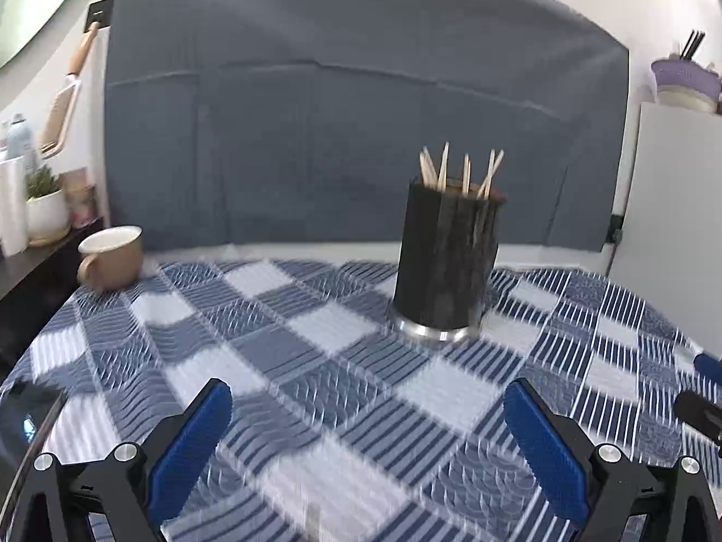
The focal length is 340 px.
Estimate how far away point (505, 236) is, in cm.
68.7
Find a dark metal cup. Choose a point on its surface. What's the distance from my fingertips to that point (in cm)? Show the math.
Where the fingertips would meet: pixel (365, 373), depth ≈ 13.1 cm
Dark metal cup: pixel (448, 244), depth ≈ 32.0 cm
Forward = object depth - fingertip depth = 32.0 - 13.1 = 18.9 cm
Right of the fingertips ≈ 7.9 cm
Down from the fingertips ≈ -7.3 cm
Total distance = √(forward² + right² + down²) = √(18.9² + 7.9² + (-7.3)²) = 21.7 cm
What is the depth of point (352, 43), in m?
0.45
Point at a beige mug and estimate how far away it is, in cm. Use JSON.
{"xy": [112, 262], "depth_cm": 35.5}
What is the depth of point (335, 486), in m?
0.19
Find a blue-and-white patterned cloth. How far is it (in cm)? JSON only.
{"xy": [368, 495], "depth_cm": 18.9}
